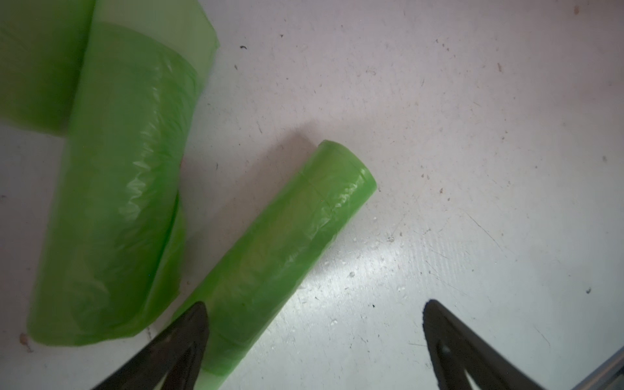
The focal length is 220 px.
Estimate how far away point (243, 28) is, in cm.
13.5
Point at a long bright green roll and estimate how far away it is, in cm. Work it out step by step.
Position in the image: (254, 279)
Opposite edges: (210, 334), (356, 157)
Size in pixels = √((356 − 210)² + (334 − 157)²) = 229 px
Real size ≈ 10.5 cm
Depth = focal length × real size ÷ size in pixels = 220 × 10.5 ÷ 229 = 10.1 cm
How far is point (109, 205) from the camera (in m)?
0.088
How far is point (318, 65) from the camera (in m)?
0.145
